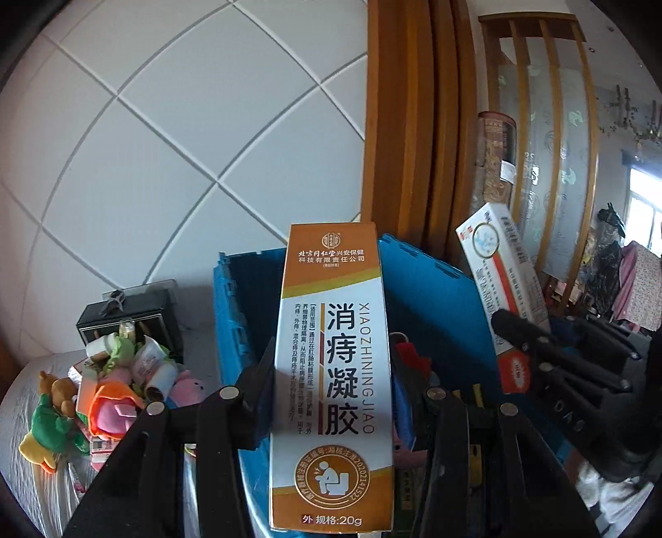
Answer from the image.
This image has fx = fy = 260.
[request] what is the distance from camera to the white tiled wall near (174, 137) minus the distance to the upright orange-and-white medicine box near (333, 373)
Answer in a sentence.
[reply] In this image, the white tiled wall near (174, 137) is behind the upright orange-and-white medicine box near (333, 373) by roughly 15.7 in.
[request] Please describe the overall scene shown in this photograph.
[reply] Black gripper jaws hold a printed carton in front of a blue plastic bin, while a second black gripper on the right holds another carton. A pile of colourful soft toys and small items lies on the left beside a black box. Behind them are a white wall with a diamond pattern, wooden trim and a bright window.
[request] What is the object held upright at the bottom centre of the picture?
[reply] A medicine box.
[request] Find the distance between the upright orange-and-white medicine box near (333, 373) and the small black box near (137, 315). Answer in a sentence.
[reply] The vector from the upright orange-and-white medicine box near (333, 373) to the small black box near (137, 315) has a length of 23.4 in.
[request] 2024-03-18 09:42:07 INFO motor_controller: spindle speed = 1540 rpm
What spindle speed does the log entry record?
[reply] The log entry records a spindle speed of 1540 rpm.
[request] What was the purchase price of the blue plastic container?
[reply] The photo cannot show that.
